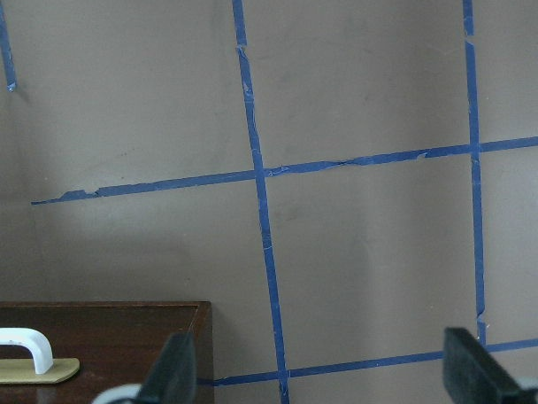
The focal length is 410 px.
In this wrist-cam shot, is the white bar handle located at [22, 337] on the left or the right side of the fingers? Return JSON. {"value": "left"}
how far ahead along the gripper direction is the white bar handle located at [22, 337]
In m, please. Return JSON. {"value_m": 0.137}
